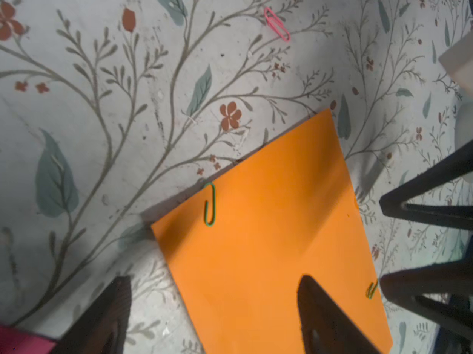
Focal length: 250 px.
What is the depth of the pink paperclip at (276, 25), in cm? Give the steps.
True size ≈ 2.5 cm
Edge pixels: (264, 10), (289, 40)
Size in the image = sqrt((289 - 264)^2 + (40 - 10)^2) = 39 px
Distance = focal length * true size / size in the image = 250 * 2.5 / 39 = 16.0 cm
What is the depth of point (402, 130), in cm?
24.4
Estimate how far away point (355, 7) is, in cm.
21.0
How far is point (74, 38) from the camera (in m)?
0.108
